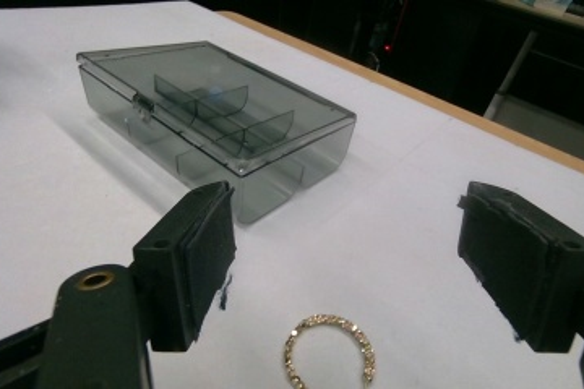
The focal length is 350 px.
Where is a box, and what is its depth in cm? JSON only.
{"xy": [223, 117], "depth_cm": 32.7}
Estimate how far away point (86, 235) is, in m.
0.20
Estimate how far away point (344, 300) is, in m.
0.20
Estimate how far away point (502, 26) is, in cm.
142.1
